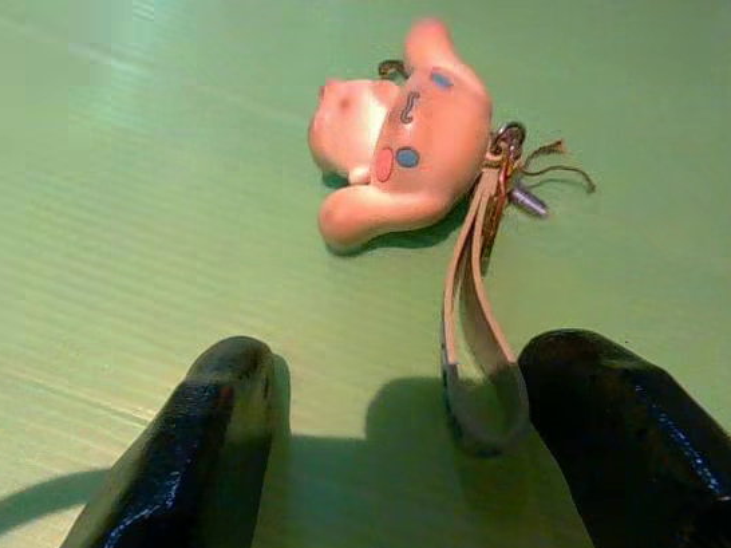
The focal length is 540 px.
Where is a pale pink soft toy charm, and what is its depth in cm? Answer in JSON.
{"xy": [409, 144], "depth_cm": 11.2}
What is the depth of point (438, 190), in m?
0.115
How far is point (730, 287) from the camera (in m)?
0.132
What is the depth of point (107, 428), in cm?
10.7
